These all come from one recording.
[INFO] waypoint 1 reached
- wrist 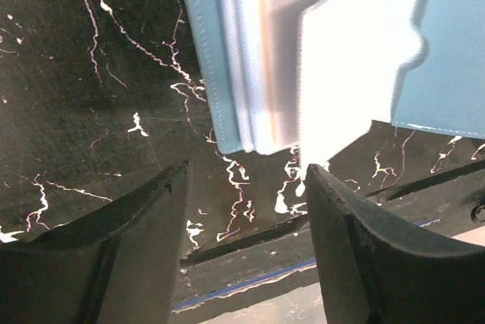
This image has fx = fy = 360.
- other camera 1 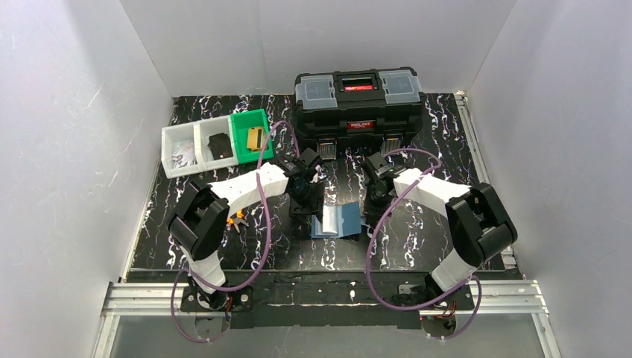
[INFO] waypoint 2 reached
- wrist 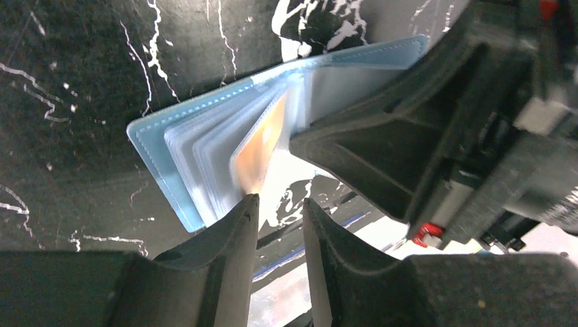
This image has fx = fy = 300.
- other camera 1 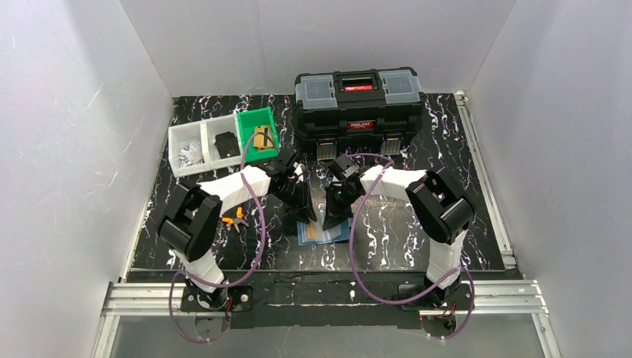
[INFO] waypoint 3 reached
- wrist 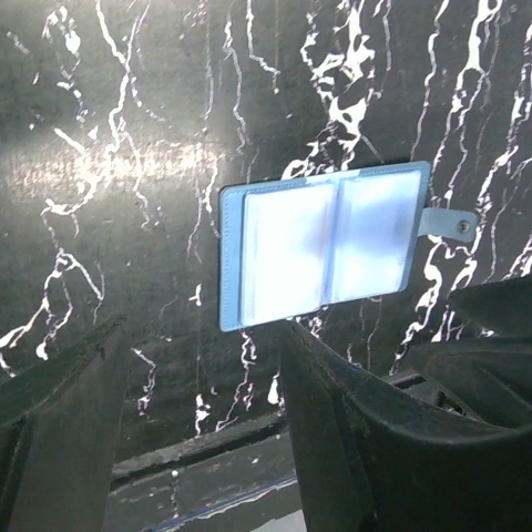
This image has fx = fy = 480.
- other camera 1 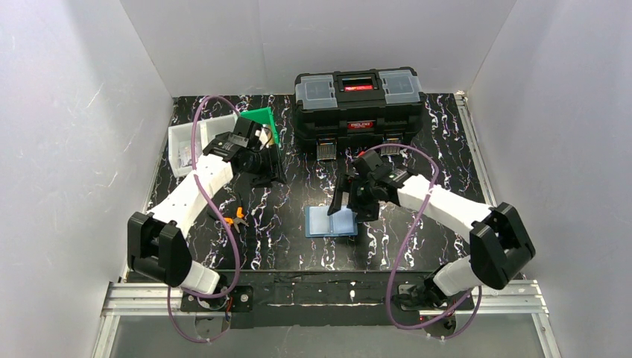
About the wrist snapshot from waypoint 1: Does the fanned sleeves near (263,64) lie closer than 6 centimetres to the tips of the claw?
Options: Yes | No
Yes
